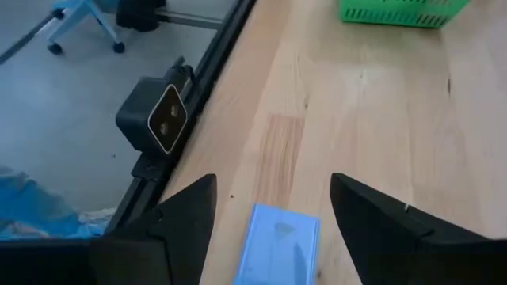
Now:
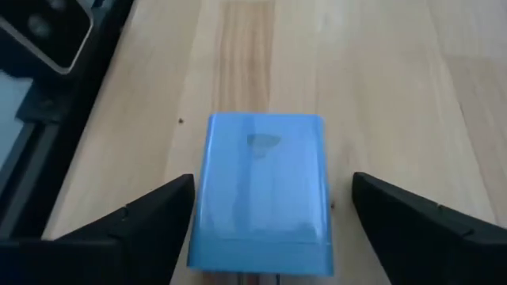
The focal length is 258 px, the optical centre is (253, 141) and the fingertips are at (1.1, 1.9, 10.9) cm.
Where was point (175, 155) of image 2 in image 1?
[225, 220]
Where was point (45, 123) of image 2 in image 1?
[147, 179]
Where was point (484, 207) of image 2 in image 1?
out of view
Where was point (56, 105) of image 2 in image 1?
[156, 171]
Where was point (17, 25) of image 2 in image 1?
[152, 127]
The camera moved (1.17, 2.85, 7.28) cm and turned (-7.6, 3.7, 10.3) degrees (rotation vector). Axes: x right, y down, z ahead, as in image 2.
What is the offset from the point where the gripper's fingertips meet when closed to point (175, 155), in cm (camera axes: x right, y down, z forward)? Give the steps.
In image 1: (225, 220)
Lens distortion: small
With the camera's turn undone = (225, 220) rotated by (7.6, -3.7, -10.3) degrees = (221, 189)
Disparity in x = 221 - 175 = 46 px
Pixels from centre = 221 - 253 = -32 px
Depth = (focal length * move right - pixels from centre * move ahead) / disparity = (258 * 1.17 - (-32) * 7.28) / 46 = (301.86 - (-232.96)) / 46 = 534.82 / 46 = 11.6 cm
Right of the camera = (x - centre x) * depth / focal length = (175 - 253) * 11.6 / 258 = -3.5 cm
Down from the camera = (y - centre y) * depth / focal length = (155 - 141) * 11.6 / 258 = 0.6 cm
Offset = (right, down, depth) - fingertips = (-3.5, 0.6, 11.6) - (1.1, 1.9, 10.9) = (-4.6, -1.3, 0.7) cm
Would closing now pinch that exact spot? maybe
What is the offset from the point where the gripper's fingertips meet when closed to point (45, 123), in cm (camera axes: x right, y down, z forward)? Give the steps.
In image 1: (147, 179)
Lens distortion: small
With the camera's turn undone = (147, 179) rotated by (7.6, -3.7, -10.3) degrees = (135, 165)
Disparity in x = 135 - 45 = 90 px
Pixels from centre = 135 - 253 = -118 px
Depth = (focal length * move right - pixels from centre * move ahead) / disparity = (258 * 1.17 - (-118) * 7.28) / 90 = (301.86 - (-859.04)) / 90 = 1160.9 / 90 = 12.9 cm
Right of the camera = (x - centre x) * depth / focal length = (45 - 253) * 12.9 / 258 = -10.4 cm
Down from the camera = (y - centre y) * depth / focal length = (123 - 141) * 12.9 / 258 = -0.9 cm
Offset = (right, down, depth) - fingertips = (-10.4, -0.9, 12.9) - (1.1, 1.9, 10.9) = (-11.5, -2.8, 2.0) cm
Would closing now pinch that exact spot? no
